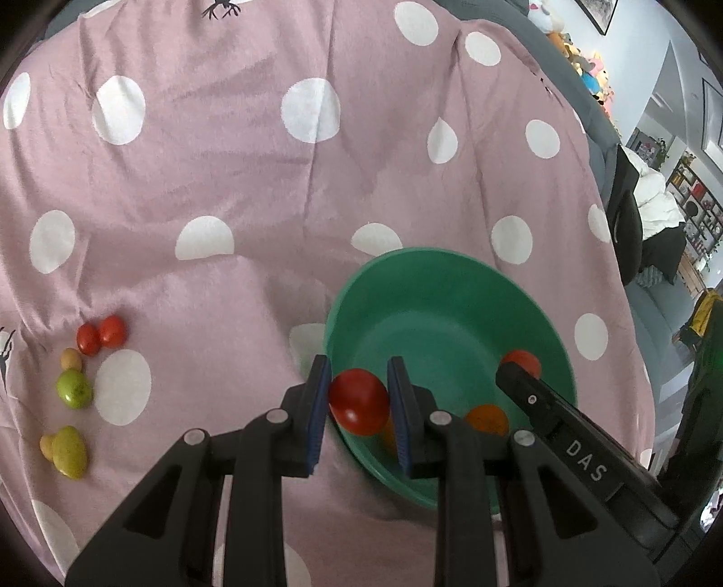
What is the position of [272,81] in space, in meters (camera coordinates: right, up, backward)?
(-0.082, 0.196, -0.189)

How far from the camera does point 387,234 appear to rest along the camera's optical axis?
34.4cm

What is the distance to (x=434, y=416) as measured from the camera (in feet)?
0.252

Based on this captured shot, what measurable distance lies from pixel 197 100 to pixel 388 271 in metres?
0.232

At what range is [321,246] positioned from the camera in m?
0.308

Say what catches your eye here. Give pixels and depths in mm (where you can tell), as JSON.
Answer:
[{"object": "red tomato", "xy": [358, 401], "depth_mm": 103}, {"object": "green fruit", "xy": [73, 389]}, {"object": "cloth", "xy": [226, 181], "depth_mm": 239}, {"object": "green bowl", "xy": [452, 289], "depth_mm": 249}]

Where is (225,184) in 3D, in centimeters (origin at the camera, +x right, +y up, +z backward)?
(-13.8, 11.2, -24.1)

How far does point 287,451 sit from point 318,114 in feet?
0.914

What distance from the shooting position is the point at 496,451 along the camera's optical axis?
0.210 feet

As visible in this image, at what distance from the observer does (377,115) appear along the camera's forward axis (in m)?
0.264

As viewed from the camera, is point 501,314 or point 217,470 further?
point 501,314

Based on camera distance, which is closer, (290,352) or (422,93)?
(290,352)

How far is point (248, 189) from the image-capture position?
25.7 cm

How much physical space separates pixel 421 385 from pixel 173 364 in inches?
8.42

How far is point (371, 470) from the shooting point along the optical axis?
0.364 ft

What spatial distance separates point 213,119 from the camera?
0.188 m

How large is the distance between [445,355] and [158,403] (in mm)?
256
